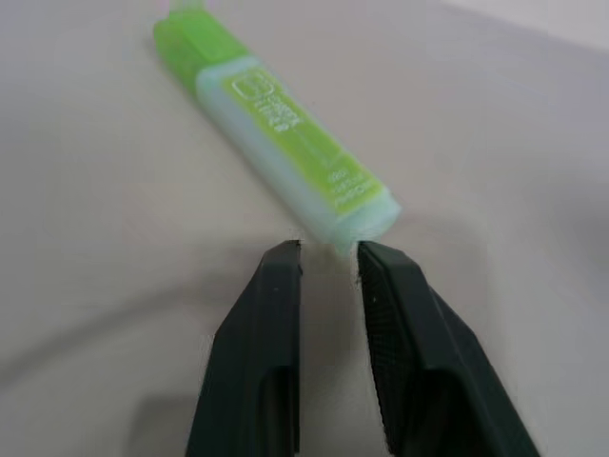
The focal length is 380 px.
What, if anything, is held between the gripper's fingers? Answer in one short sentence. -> Nothing is held between the gripper's fingers.
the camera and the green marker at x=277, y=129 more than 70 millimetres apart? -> Yes.
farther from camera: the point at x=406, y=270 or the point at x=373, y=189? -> point at x=373, y=189
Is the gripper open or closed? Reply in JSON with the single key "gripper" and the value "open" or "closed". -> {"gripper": "open"}
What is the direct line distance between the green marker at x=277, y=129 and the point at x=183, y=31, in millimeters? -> 57
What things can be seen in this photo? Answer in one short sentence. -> A green highlighter on a pale surface and two dark gripper fingers are in view.
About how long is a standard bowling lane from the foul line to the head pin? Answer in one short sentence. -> It is about 18.3 metres, or 60 feet, long.
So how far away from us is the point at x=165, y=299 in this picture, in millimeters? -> 93
